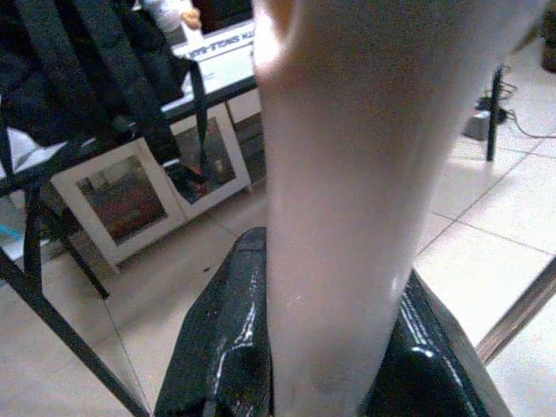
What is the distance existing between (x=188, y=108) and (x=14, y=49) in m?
0.257

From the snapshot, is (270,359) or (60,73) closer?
(270,359)

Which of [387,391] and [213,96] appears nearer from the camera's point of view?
[387,391]

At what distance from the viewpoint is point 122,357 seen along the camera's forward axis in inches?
39.92

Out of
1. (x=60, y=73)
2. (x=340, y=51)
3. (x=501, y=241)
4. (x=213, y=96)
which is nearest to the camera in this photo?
(x=340, y=51)

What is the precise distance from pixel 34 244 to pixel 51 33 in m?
0.494

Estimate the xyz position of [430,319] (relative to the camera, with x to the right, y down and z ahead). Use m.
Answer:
(0.025, 0.018, 0.058)

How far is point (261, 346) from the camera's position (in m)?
0.056

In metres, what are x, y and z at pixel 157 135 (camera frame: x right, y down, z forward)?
(-0.190, -0.115, 0.549)

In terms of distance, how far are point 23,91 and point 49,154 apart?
3.78 inches

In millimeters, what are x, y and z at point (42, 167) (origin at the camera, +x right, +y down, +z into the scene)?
(-368, -67, 545)

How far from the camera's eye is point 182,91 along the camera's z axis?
0.652 meters

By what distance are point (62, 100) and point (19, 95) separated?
0.091 m

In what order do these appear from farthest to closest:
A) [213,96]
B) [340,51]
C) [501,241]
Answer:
[501,241]
[213,96]
[340,51]

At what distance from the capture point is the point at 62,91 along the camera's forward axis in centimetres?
48.3

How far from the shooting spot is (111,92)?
0.525m

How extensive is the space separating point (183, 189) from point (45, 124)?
0.235 m

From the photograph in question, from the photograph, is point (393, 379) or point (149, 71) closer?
point (393, 379)

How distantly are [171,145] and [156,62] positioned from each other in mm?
154

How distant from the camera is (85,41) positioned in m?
0.482

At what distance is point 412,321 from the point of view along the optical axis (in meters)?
0.058

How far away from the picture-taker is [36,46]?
1.477ft

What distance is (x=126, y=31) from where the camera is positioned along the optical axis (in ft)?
1.798
